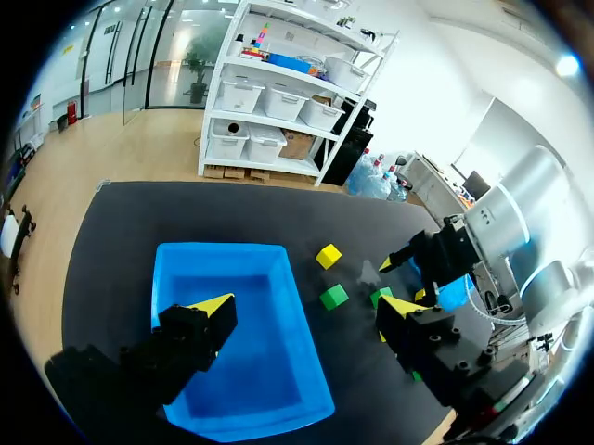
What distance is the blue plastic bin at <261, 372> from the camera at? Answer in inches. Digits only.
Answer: 8
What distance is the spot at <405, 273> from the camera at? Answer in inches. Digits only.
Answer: 17
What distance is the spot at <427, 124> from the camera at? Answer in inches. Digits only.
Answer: 89
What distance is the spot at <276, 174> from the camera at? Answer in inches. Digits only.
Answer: 70
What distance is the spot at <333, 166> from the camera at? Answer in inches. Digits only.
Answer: 73
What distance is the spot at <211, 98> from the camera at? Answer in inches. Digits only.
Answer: 38
